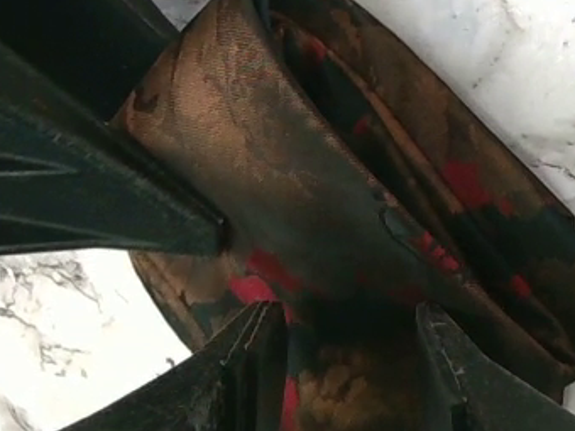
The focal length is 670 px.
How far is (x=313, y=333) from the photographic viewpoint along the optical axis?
15.2cm

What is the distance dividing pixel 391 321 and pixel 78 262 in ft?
0.521

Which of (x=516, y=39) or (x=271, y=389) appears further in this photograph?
(x=516, y=39)

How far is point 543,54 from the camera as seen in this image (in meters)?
0.148

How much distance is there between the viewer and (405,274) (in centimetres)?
14.1

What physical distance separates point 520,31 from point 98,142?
9.7 cm

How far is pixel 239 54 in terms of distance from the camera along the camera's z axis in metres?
0.136

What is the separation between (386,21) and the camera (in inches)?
6.67

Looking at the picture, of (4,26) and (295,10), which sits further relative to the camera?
(4,26)

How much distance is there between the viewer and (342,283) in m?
0.147

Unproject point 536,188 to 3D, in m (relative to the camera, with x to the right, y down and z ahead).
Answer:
(0.058, -0.006, 0.149)

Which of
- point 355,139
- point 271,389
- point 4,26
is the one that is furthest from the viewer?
point 4,26

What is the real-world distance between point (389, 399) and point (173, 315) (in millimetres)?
61

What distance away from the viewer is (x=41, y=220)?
0.163 meters

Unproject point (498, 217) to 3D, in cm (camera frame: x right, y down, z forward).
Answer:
(4.9, 0.0, 15.1)

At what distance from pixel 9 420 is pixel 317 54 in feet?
0.844

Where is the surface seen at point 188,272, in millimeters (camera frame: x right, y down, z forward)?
(-24, 14, 169)

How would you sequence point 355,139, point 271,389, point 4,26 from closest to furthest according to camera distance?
point 271,389 < point 355,139 < point 4,26

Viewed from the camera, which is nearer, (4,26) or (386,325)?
(386,325)

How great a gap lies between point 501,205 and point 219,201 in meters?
0.065

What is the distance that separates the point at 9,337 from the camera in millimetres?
307

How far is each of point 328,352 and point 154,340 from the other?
115 millimetres

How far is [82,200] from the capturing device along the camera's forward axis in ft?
0.509
